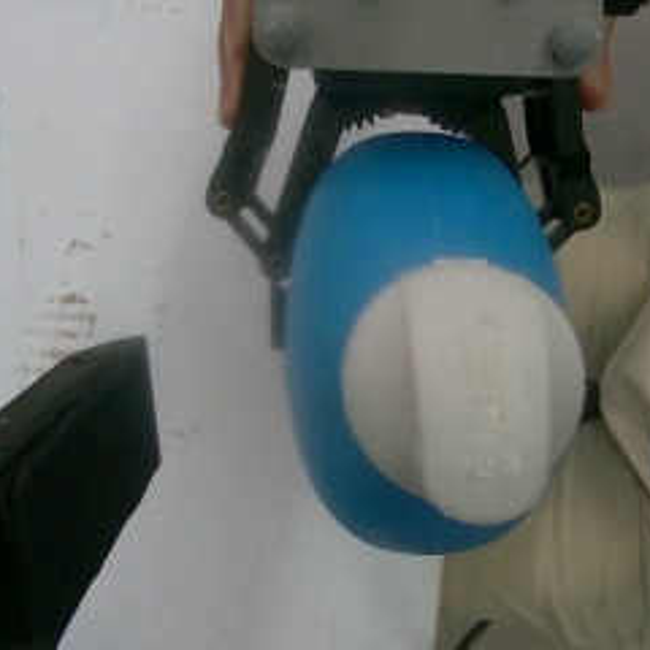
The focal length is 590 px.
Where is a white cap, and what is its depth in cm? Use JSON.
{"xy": [464, 394], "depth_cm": 6.8}
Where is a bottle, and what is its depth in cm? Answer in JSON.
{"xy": [369, 245], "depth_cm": 9.4}
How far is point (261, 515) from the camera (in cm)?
34.5
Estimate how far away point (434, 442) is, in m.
0.07
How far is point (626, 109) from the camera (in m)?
1.11
